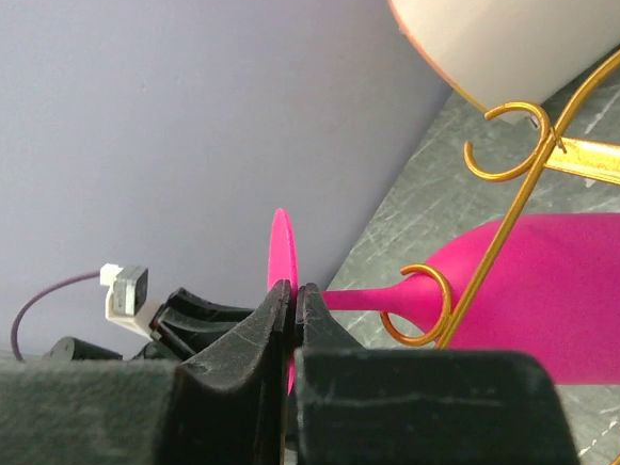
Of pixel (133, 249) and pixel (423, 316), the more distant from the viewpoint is pixel (133, 249).
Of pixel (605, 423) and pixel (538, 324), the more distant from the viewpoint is pixel (605, 423).
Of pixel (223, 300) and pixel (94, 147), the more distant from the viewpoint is pixel (223, 300).
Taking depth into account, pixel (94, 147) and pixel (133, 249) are 18.9 cm apart.
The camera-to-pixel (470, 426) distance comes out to 3.1 cm.
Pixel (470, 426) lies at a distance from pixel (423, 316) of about 14.9 cm.
